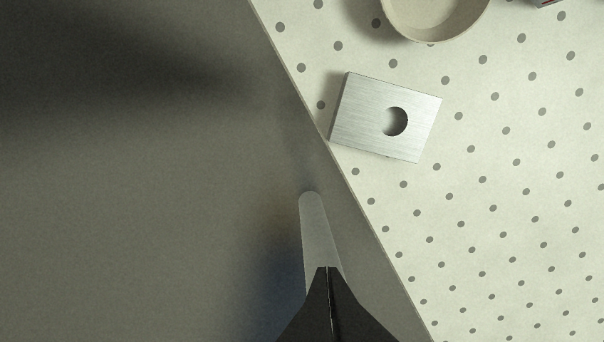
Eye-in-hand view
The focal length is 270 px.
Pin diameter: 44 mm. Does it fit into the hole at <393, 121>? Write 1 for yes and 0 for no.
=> 0
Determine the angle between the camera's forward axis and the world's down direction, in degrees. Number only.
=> 16
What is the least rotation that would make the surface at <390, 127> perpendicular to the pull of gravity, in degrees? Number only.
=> 0
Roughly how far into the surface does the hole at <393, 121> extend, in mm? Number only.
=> 13
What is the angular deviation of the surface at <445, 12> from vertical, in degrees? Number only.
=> 90
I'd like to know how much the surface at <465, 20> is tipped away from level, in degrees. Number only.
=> 56
